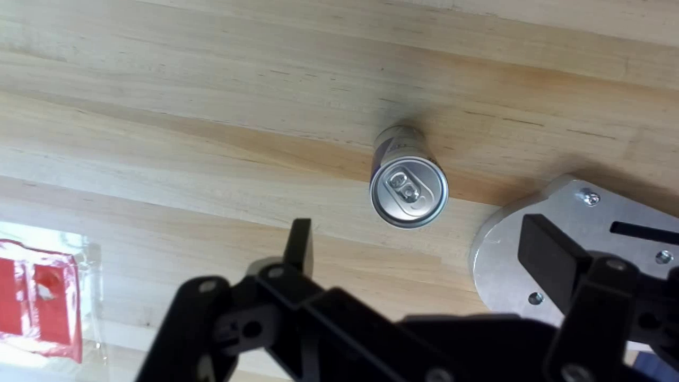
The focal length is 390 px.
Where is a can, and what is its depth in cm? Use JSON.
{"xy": [409, 183], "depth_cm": 27.1}
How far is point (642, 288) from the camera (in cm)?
11.2
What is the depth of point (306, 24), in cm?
36.7
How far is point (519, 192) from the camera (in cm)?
39.4
